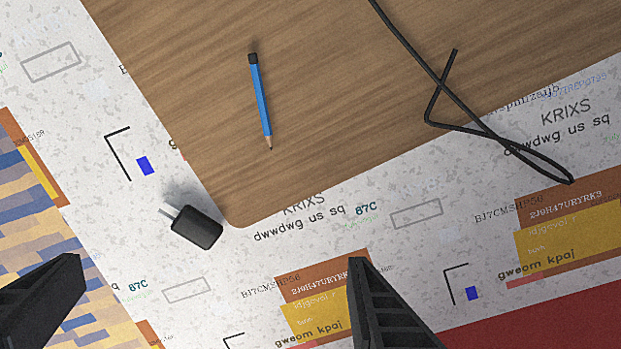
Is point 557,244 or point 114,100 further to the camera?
point 557,244

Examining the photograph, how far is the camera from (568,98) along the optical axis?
39.4 centimetres

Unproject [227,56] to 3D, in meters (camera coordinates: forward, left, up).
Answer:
(0.378, 0.072, 0.103)

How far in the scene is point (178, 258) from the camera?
1.498 feet

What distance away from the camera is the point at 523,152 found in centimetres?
41.3

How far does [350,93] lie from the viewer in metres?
0.391

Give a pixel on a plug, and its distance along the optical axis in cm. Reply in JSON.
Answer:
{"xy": [193, 225], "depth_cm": 42.1}

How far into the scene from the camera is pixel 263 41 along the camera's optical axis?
37.4 centimetres

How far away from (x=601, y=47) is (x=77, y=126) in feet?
1.557

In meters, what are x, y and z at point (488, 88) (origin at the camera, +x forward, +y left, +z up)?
(0.389, -0.160, 0.077)

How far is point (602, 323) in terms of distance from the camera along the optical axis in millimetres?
648

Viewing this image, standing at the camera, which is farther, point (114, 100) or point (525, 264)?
point (525, 264)

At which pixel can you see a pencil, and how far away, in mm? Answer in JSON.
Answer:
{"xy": [260, 97], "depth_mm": 384}

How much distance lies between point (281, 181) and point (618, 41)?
322 mm

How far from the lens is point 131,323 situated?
1391mm

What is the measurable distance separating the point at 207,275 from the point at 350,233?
0.528 feet

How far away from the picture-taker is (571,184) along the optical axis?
42.6cm

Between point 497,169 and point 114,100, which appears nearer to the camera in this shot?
point 114,100

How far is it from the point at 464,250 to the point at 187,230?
0.931ft
